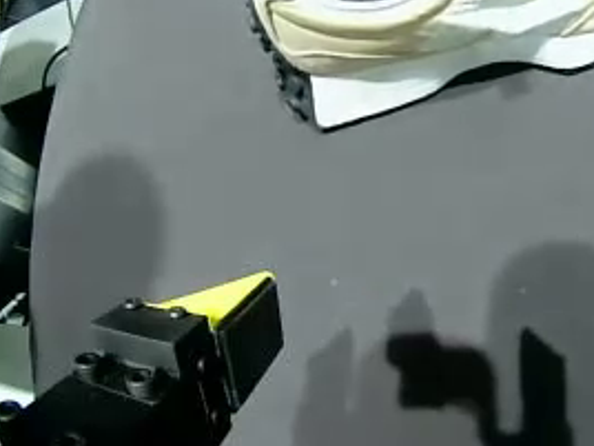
Pixel (550, 418) is how far from the camera? Reply in plain English.
Answer: The distance from the camera to pixel (550, 418) is 19.7 cm.
What depth does the camera see pixel (552, 134) at? Reply in plain English.
Answer: The distance between the lens and pixel (552, 134) is 22.9 cm.
Please report the distance between the lens and pixel (546, 109). Reply in plain English.
Answer: The camera sees pixel (546, 109) at a depth of 23.3 cm.
How far does the camera sit from pixel (406, 109)? Reply in plain English.
Answer: The distance between the lens and pixel (406, 109) is 26.5 cm.
Please tell me the depth of pixel (147, 147) as seen from the camera. Reply in plain English.
Answer: Pixel (147, 147) sits 32.7 cm from the camera.
How far does the camera sit from pixel (388, 94)? Reply in plain English.
Answer: Along the camera's viewing axis, pixel (388, 94) is 25.7 cm out.
